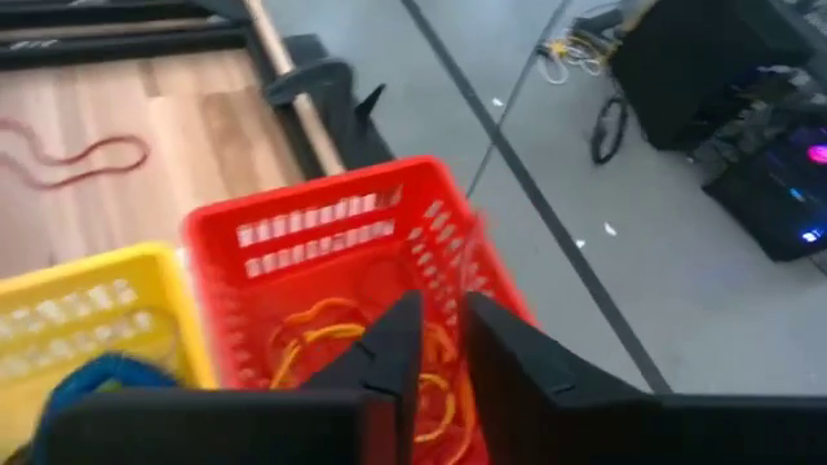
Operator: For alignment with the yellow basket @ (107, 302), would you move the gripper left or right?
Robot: I'm going with left.
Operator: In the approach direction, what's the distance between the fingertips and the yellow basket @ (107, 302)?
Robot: Estimated 38 mm.
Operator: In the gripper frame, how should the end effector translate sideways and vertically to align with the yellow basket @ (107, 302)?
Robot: The gripper should go 121 mm left and 21 mm down.
